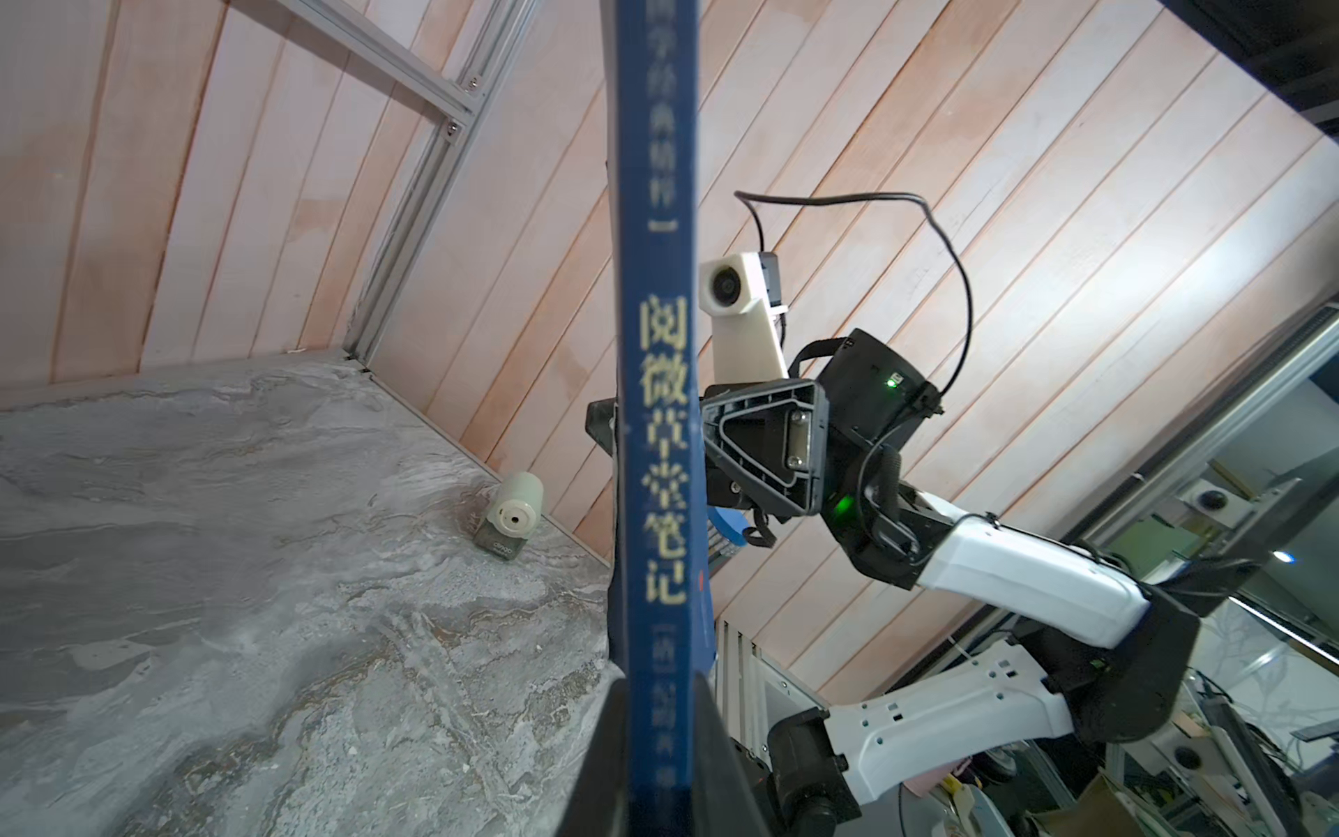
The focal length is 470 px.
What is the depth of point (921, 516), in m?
0.326
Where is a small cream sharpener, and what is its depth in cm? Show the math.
Location: (511, 515)
Opposite edges: (490, 502), (537, 526)
Span in pixels = √((537 − 490)² + (526 − 502)²) = 53 px
Physical span ≈ 5.9 cm
Depth = focal length × physical span / span in pixels = 470 × 5.9 / 53 = 52.3 cm
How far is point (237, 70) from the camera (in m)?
0.407
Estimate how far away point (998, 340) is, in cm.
63.2
